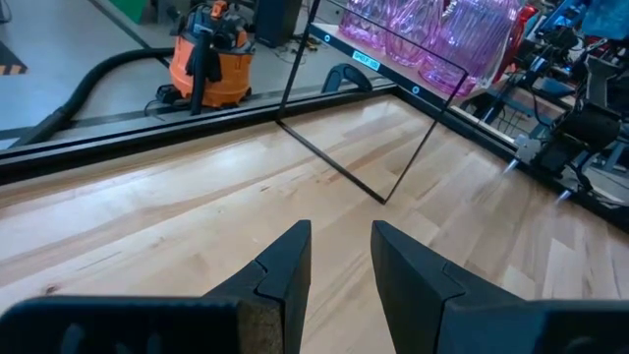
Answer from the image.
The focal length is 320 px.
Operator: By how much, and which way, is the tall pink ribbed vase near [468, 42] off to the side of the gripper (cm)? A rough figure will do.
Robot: 15 cm right
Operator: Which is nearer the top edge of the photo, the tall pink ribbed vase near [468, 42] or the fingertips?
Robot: the tall pink ribbed vase near [468, 42]
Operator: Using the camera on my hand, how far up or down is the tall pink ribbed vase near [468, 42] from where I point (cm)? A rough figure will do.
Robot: 8 cm up
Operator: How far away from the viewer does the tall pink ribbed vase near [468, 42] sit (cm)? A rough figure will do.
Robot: 33 cm
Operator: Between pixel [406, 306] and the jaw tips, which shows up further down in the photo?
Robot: pixel [406, 306]
